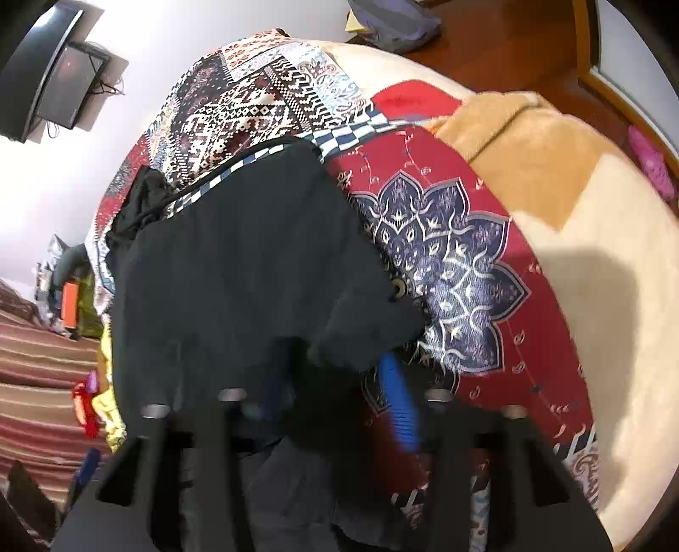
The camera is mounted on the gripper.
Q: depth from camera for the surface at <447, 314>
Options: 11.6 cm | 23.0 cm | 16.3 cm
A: 11.6 cm
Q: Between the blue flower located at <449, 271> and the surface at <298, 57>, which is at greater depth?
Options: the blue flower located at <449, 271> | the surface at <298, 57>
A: the surface at <298, 57>
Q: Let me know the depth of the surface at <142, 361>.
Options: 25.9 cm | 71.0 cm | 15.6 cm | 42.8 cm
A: 15.6 cm
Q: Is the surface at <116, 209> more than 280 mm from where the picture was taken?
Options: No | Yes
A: Yes
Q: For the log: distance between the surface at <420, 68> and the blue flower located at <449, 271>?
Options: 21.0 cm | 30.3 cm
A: 30.3 cm
